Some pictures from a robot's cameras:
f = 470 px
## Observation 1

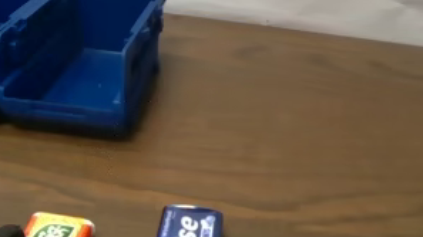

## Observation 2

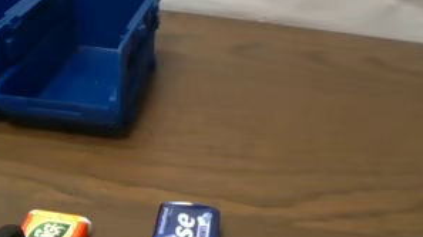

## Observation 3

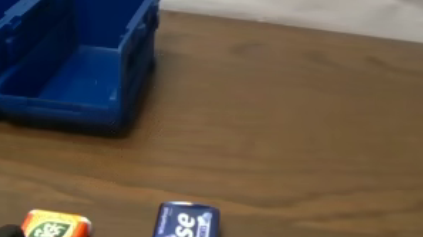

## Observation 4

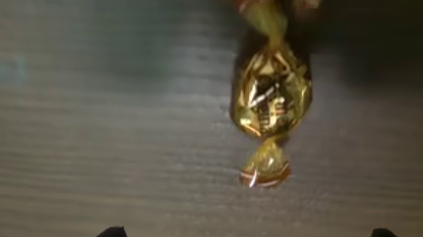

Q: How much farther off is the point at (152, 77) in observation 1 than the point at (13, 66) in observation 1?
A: 9.7 centimetres.
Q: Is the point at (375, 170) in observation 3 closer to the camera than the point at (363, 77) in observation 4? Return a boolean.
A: False
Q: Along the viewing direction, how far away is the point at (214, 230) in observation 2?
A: 28.5 centimetres.
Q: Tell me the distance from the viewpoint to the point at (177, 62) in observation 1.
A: 50.8 centimetres.
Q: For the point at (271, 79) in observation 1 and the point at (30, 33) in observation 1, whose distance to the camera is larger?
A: The point at (271, 79) in observation 1.
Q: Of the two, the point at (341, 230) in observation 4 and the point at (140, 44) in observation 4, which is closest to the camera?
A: The point at (140, 44) in observation 4.
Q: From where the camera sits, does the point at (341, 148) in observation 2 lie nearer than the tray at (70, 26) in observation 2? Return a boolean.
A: True
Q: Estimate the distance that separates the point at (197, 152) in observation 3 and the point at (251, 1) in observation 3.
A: 27.6 centimetres.
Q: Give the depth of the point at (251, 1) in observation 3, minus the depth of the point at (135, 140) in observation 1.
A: 19.1 centimetres.
